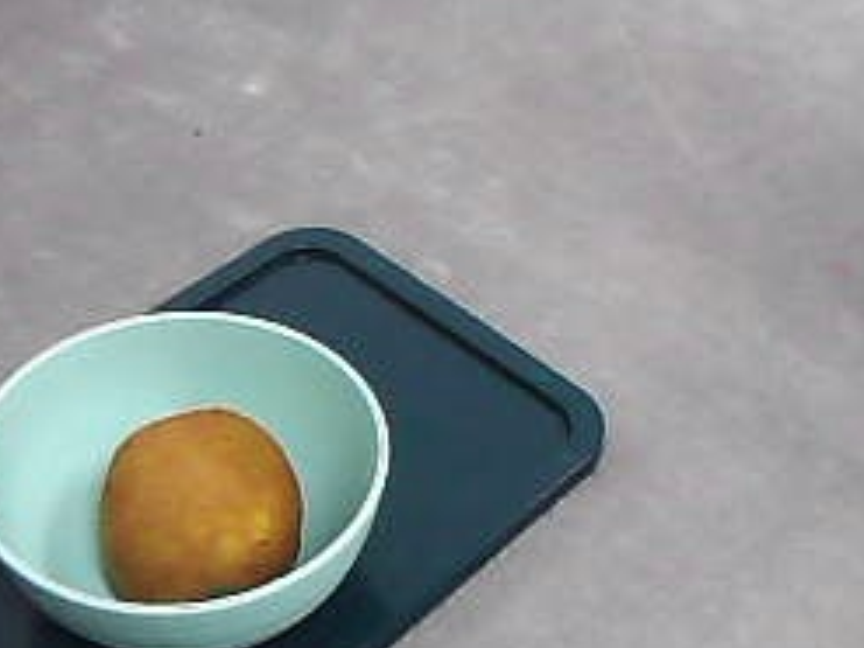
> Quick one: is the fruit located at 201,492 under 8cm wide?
Yes
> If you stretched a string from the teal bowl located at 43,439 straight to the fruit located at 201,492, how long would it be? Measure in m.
Approx. 0.057m
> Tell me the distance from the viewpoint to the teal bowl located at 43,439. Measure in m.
Approx. 0.492m
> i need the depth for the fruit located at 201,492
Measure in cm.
Approx. 47.7cm
